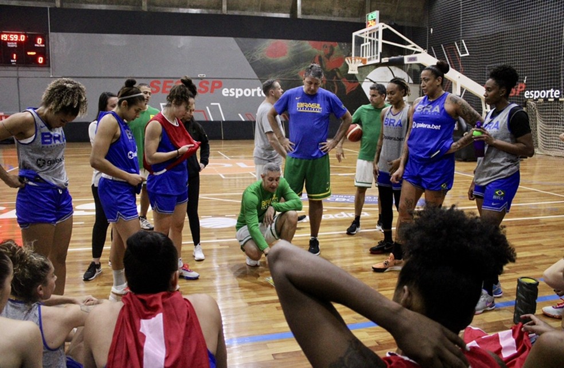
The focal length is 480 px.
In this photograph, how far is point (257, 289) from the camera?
4.24m

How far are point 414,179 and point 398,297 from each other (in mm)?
3326

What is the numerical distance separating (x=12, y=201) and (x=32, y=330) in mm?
6936

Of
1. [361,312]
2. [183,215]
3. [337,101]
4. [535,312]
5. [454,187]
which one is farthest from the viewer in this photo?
[454,187]

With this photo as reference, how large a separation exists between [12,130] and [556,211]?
7194 mm

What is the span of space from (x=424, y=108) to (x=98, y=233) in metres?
3.21

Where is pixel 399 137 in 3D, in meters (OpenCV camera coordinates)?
(1.31, -0.52, 5.34)

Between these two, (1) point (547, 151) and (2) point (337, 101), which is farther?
(1) point (547, 151)

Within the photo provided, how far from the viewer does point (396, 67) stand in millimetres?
19781

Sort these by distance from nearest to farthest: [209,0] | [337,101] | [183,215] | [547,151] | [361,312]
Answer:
[361,312]
[183,215]
[337,101]
[547,151]
[209,0]

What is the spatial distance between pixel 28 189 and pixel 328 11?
18.1m

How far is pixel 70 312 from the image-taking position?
2.04m

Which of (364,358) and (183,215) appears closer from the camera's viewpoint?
(364,358)

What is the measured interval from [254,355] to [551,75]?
1446cm

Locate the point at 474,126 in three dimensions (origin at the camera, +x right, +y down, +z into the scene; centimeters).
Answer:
(161, -48, 399)

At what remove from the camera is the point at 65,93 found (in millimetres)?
3102

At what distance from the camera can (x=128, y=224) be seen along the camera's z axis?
3627 mm

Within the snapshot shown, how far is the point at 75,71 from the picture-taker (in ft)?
54.6

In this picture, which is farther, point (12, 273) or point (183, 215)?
point (183, 215)

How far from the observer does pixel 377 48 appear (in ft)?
60.7

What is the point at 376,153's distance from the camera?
562cm

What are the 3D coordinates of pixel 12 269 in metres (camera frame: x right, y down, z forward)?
(-1.02, 0.32, 1.80)

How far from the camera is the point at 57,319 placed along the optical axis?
2.04 m
